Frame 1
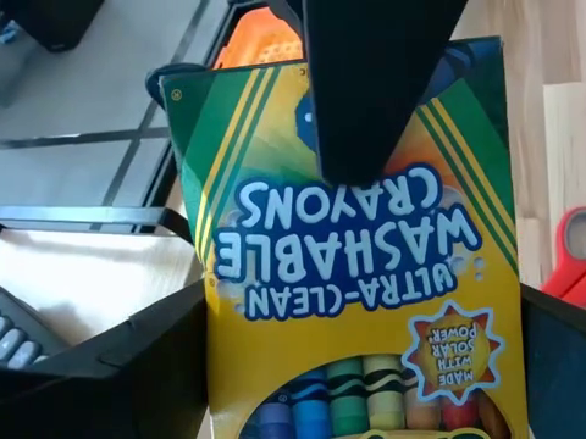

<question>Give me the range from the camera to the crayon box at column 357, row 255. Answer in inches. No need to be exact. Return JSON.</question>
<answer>{"answer_in": 3}</answer>
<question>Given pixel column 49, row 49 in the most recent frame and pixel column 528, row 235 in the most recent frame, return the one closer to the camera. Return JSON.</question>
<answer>{"answer": "pixel column 528, row 235 in the most recent frame"}</answer>
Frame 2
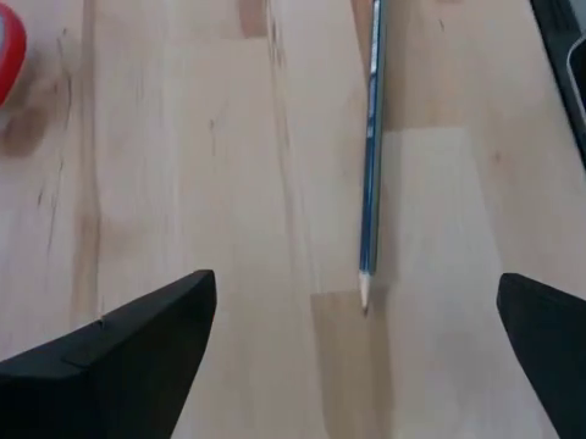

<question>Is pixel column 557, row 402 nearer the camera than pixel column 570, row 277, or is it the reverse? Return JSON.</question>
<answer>{"answer": "pixel column 557, row 402"}</answer>
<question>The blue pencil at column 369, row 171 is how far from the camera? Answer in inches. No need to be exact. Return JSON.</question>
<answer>{"answer_in": 7}</answer>
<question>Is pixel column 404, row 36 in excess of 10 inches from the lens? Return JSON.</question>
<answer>{"answer": false}</answer>
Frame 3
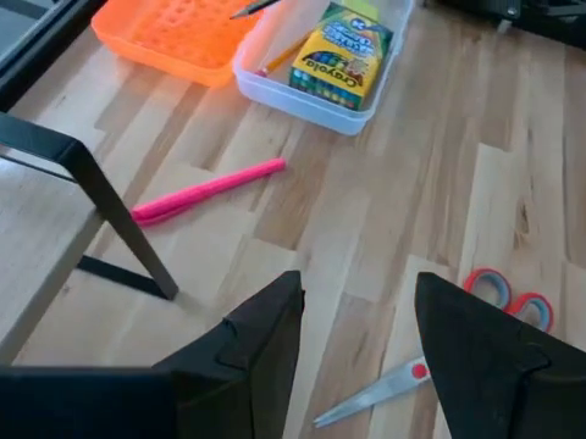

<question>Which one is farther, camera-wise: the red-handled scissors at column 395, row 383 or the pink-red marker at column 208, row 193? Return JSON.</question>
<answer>{"answer": "pink-red marker"}</answer>
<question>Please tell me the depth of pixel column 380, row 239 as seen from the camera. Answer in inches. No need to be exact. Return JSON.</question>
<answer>{"answer_in": 13}</answer>
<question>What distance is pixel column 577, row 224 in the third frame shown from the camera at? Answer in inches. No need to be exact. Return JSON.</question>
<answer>{"answer_in": 14}</answer>
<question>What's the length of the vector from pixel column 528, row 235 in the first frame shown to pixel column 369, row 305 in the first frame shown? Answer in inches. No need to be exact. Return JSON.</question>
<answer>{"answer_in": 11}</answer>
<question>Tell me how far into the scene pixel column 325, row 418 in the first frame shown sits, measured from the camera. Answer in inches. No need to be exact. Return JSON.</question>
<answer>{"answer_in": 3}</answer>
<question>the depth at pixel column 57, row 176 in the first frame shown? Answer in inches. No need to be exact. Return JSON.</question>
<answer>{"answer_in": 94}</answer>
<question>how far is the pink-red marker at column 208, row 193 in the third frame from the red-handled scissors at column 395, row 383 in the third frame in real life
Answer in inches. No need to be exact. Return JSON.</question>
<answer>{"answer_in": 8}</answer>
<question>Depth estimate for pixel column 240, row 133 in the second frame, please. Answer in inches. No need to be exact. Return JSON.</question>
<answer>{"answer_in": 7}</answer>
